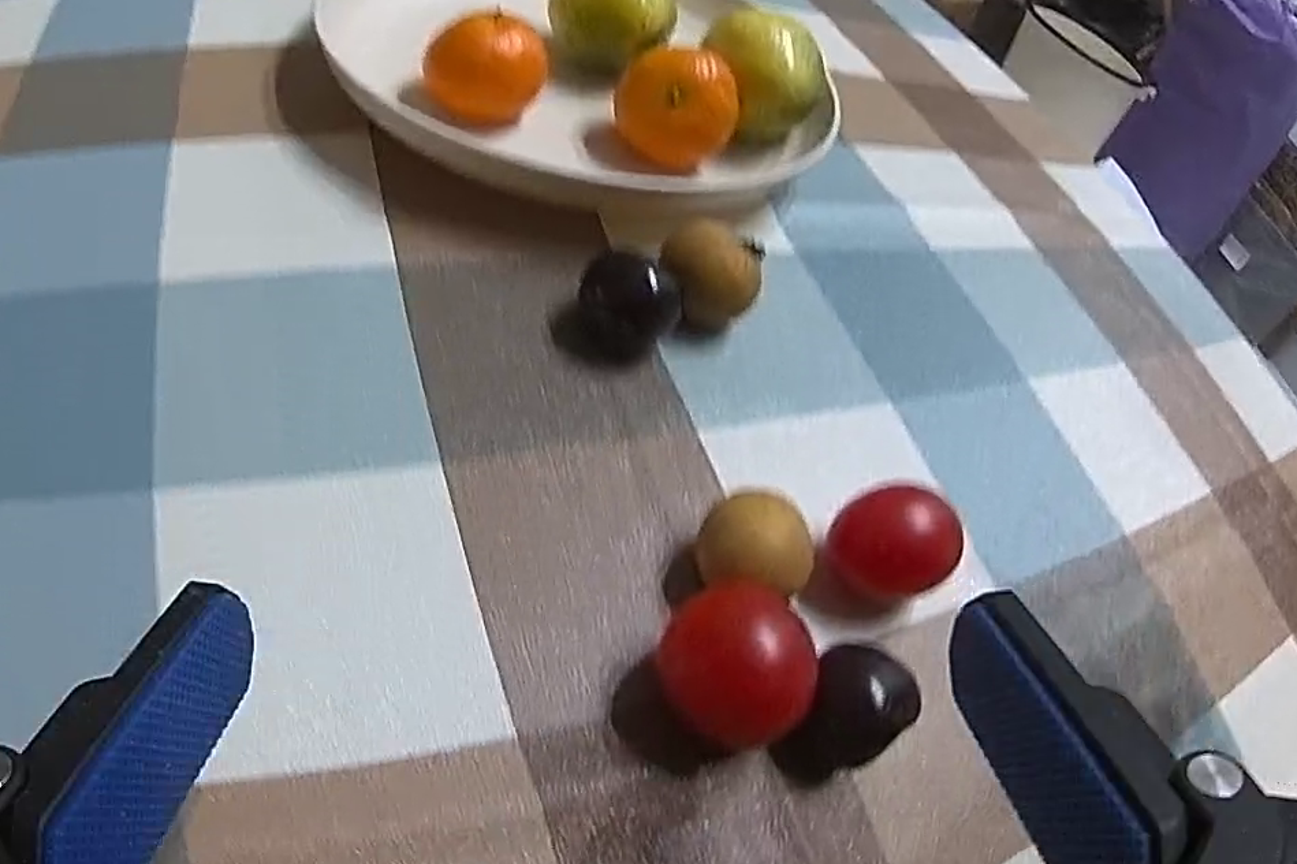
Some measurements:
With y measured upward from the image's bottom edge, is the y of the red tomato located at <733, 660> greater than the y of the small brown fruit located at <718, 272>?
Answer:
no
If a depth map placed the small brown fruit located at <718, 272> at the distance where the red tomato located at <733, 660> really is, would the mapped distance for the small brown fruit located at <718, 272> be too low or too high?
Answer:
too low
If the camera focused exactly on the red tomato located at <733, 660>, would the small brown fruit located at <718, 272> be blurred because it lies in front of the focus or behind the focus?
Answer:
behind the focus
